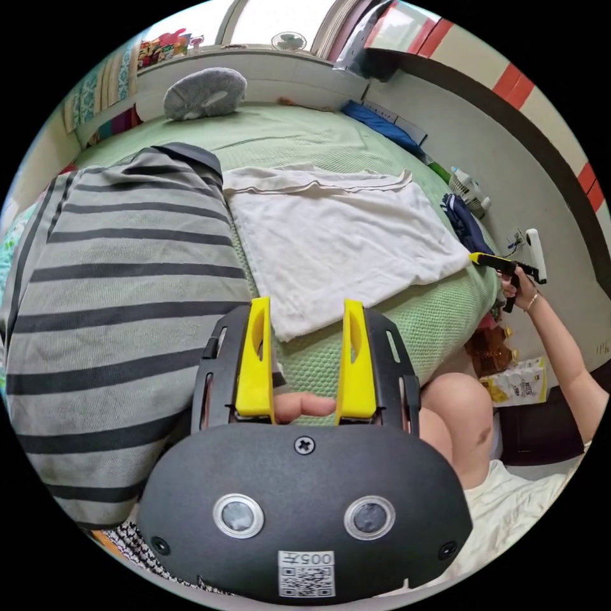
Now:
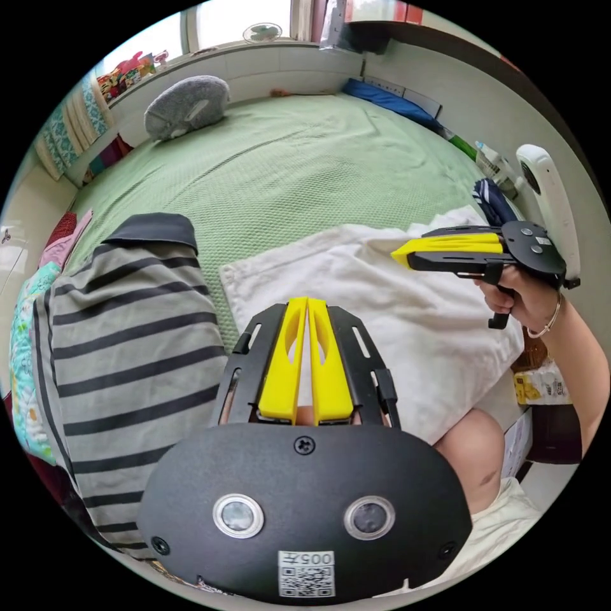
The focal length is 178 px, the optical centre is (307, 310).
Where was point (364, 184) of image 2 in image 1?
[350, 178]
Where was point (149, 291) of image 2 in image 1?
[185, 187]
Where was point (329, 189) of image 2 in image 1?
[323, 176]
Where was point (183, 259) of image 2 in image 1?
[213, 182]
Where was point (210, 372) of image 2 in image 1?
[226, 252]
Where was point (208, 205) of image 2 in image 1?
[222, 168]
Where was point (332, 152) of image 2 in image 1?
[327, 153]
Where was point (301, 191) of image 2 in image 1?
[301, 173]
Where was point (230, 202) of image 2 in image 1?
[242, 169]
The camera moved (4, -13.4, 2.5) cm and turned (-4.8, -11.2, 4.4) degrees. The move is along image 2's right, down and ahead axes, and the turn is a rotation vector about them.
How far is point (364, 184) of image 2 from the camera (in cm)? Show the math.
Match in image 1: (350, 178)
Lens distortion: too large to triangulate
Depth by eye ≈ 33.5 cm
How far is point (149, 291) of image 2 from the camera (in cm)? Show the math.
Match in image 1: (185, 187)
Lens distortion: too large to triangulate
Depth by eye ≈ 14.7 cm
